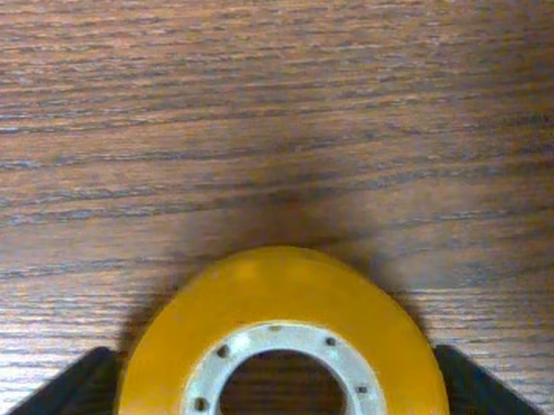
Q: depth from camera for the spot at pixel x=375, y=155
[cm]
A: Roughly 10.2 centimetres.
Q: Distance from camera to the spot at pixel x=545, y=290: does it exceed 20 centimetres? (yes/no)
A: No.
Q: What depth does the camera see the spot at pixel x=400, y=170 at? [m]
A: Its depth is about 0.102 metres.
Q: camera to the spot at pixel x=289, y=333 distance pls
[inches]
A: The spot at pixel x=289, y=333 sits about 3.3 inches away.
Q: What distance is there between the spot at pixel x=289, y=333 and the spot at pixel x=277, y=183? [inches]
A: Roughly 1.2 inches in a straight line.
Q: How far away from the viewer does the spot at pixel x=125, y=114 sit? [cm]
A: About 10.1 centimetres from the camera.
